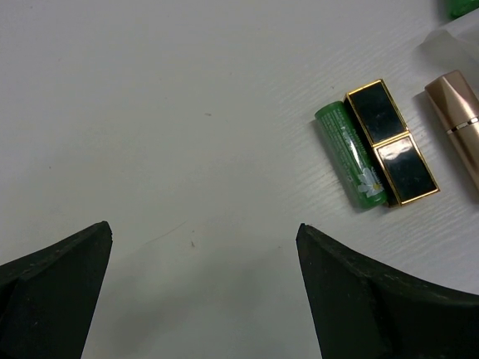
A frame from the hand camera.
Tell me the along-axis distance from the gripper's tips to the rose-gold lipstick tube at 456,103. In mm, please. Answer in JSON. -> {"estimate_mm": 75}
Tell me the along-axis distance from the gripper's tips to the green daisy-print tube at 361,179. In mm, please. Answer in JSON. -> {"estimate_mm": 46}
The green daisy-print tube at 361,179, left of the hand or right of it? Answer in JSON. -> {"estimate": "right"}
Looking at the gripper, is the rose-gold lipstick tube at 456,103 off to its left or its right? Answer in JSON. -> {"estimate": "right"}
